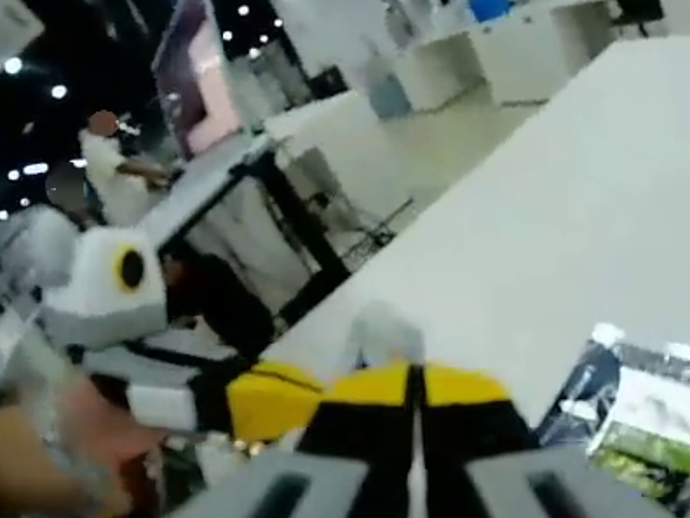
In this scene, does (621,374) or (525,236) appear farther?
(525,236)

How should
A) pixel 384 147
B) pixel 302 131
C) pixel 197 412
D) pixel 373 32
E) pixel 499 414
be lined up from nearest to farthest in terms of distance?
pixel 499 414, pixel 197 412, pixel 302 131, pixel 384 147, pixel 373 32

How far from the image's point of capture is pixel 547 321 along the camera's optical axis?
0.25m

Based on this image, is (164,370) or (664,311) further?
(664,311)

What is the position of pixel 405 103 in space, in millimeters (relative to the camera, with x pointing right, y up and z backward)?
(620, 1680, -3671)

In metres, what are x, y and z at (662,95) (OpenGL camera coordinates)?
(0.474, 0.236, -0.352)

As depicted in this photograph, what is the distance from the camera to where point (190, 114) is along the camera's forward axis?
52.7 cm

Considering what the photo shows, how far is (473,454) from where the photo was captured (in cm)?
6.6

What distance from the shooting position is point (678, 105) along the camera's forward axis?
0.31 m

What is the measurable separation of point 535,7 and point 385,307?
236.2cm

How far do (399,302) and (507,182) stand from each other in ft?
0.70

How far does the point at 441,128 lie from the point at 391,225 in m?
1.37

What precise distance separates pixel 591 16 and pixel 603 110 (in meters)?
2.39

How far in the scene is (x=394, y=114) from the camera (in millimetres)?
3840

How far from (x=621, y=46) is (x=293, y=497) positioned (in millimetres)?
993

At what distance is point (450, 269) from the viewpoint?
0.36m

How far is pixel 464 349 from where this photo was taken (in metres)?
0.28

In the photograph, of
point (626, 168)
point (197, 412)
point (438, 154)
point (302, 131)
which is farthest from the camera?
point (438, 154)

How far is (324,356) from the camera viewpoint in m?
0.36

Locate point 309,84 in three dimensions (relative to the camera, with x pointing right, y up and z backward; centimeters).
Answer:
(-47.9, 198.6, -389.2)

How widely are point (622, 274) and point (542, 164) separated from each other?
0.23 metres

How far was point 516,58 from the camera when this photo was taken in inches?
81.95
